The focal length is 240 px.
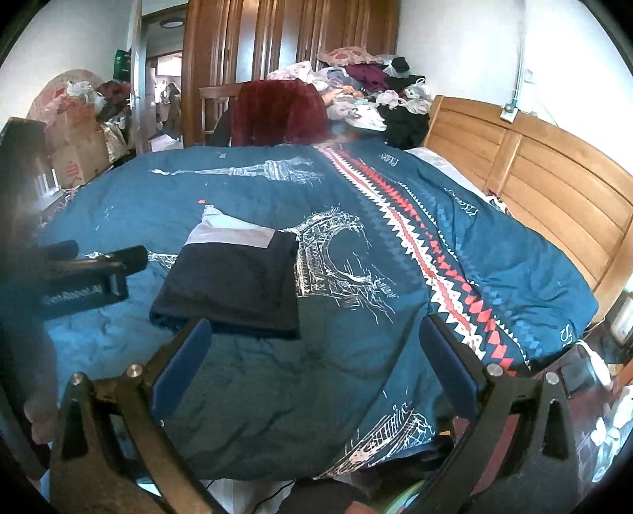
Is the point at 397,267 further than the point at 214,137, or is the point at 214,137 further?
the point at 214,137

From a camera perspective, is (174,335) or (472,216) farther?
(472,216)

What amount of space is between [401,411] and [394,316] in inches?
6.99

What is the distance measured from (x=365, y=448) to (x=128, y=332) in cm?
41.7

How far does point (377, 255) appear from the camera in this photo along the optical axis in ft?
1.782

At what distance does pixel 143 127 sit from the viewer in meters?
1.837

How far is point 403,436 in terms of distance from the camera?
23.8 centimetres

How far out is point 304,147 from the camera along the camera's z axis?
1.300m

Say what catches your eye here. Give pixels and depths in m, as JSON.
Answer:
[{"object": "bedspread", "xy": [356, 376], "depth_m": 0.321}]

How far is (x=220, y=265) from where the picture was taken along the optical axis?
1.495 ft

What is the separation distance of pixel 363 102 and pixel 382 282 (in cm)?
149.7

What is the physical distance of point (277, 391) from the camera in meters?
0.298

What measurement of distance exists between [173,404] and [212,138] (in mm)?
1865

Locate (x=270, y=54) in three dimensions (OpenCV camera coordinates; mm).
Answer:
(-361, -1687, 1522)

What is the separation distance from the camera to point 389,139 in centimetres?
131.8

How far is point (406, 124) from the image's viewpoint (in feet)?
4.133

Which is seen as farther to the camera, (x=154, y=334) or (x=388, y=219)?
(x=388, y=219)

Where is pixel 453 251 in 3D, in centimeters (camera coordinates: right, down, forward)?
(37.2, -0.6, 56.4)
